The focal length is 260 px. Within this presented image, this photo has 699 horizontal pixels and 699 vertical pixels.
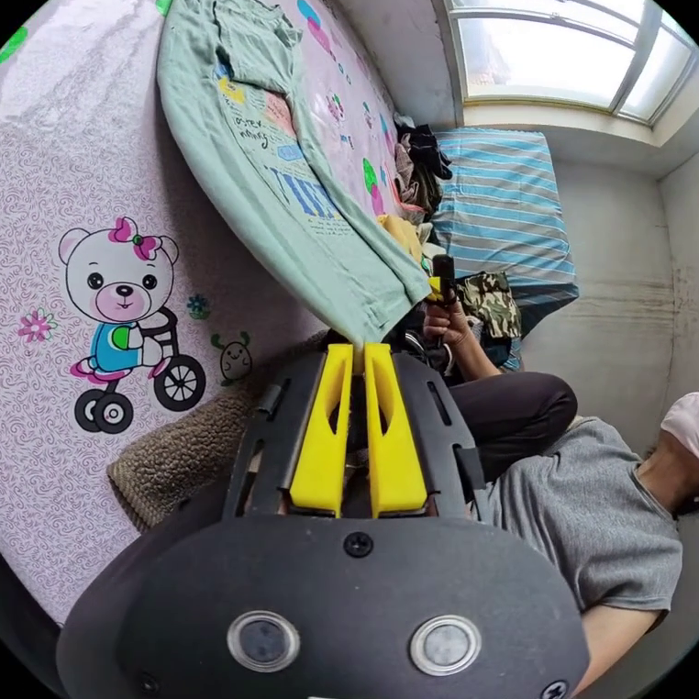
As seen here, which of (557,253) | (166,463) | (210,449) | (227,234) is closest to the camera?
(166,463)

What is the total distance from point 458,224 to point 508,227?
313mm

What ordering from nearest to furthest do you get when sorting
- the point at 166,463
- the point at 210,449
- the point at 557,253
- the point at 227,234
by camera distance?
the point at 166,463 < the point at 210,449 < the point at 227,234 < the point at 557,253

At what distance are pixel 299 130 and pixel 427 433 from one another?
0.464 m

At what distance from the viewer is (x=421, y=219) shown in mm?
1214

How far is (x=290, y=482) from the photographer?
0.215 feet

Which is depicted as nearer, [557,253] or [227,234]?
[227,234]

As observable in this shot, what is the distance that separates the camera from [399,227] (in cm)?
78.4

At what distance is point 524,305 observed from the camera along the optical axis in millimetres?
1363

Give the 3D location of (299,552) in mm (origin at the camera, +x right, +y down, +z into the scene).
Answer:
(-11, 43, 45)

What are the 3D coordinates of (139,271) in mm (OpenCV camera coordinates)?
(-175, -65, 169)

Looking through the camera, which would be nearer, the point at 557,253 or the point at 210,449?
the point at 210,449

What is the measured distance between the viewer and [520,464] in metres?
0.298

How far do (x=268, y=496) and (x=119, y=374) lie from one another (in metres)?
0.187

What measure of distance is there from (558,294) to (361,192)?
139.1cm

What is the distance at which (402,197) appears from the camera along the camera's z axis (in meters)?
1.074

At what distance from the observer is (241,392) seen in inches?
9.76

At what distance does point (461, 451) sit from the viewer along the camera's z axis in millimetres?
72

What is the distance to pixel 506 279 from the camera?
50.47 inches

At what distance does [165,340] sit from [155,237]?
0.093 m

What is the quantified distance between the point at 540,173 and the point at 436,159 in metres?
0.840

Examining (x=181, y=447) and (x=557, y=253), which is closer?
(x=181, y=447)

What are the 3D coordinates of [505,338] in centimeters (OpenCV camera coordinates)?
(82.4, -5.6, 122.3)
